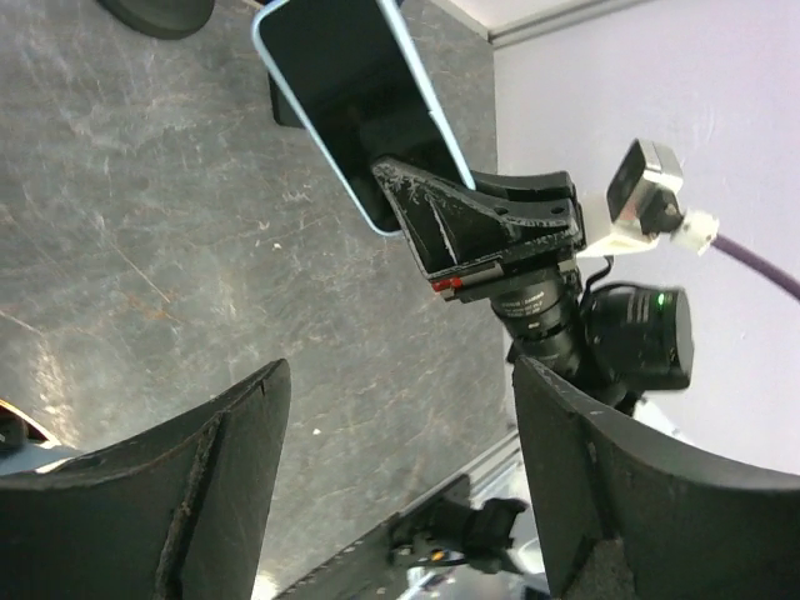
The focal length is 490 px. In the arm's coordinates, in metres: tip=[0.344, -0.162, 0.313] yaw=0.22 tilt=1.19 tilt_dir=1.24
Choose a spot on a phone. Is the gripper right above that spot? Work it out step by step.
Phone: at (343, 61)
Spot straight below the gripper: (55, 339)
Error right in the picture ≈ 0.063 m
Error up in the picture ≈ 0.151 m
Picture right, in the arm's axes = (cos(yaw), sin(yaw)) = (cos(0.22), sin(0.22)) = (0.976, 0.218)
Picture up, in the arm's axes = (-sin(yaw), cos(yaw)) = (-0.218, 0.976)
Move = error right × picture right + error up × picture up = 0.063 × (0.976, 0.218) + 0.151 × (-0.218, 0.976) = (0.029, 0.161) m
Target = tip + move = (0.344, -0.162) + (0.029, 0.161) = (0.373, -0.001) m
Distance to move = √(0.029² + 0.161²) = 0.164 m
Lined up (within 0.02 m)? 0.164 ≥ 0.02, so no
